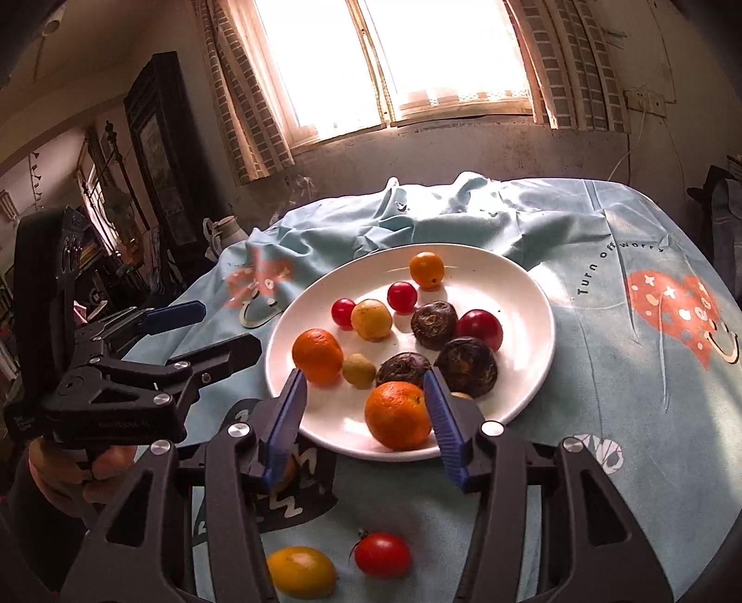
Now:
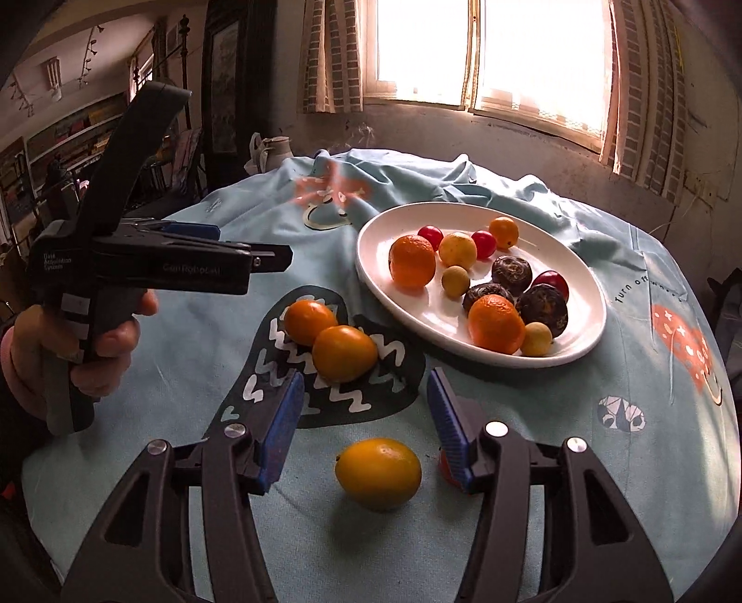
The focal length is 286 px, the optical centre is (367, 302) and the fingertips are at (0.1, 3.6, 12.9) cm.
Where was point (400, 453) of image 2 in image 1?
[313, 560]
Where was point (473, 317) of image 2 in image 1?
[368, 419]
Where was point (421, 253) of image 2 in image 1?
[317, 350]
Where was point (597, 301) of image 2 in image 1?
[544, 316]
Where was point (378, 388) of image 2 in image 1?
[307, 491]
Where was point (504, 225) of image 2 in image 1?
[423, 262]
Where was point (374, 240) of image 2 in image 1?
[288, 336]
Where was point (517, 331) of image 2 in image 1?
[414, 422]
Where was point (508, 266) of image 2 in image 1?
[426, 320]
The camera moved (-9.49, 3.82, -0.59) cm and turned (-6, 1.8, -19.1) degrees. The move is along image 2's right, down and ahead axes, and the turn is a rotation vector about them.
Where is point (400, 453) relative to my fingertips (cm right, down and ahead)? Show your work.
Match in image 1: (313, 560)
Lens distortion: too large to triangulate
Depth by eye ~ 12.0 cm
Right of the camera ~ 1.5 cm
Down from the camera ~ 7.0 cm
From the fingertips = (right, down, depth) - fingertips = (1.5, 7.0, 12.0) - (0.1, 3.6, 12.9) = (1.4, 3.4, -0.9) cm
Between the fingers? no
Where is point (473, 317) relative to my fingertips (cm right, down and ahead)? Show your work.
Match in image 1: (368, 419)
Lens distortion: small
With the camera's turn undone = (368, 419) rotated by (6, -1.8, 19.1) degrees = (327, 379)
Parallax in x = 327 - 473 = -146 px
Pixels from centre = 327 - 367 = -40 px
Depth = (focal length * move right - pixels from centre * move ahead) / parallax = (286 * (-9.49) - (-40) * (-0.59)) / (-146) = (-2714.14 - 23.6) / (-146) = -2737.74 / (-146) = 18.8 cm
Right of the camera ~ 7.3 cm
Down from the camera ~ 1.0 cm
From the fingertips = (right, down, depth) - fingertips = (7.3, 1.0, 18.8) - (0.1, 3.6, 12.9) = (7.2, -2.6, 5.9) cm
Between the fingers? no
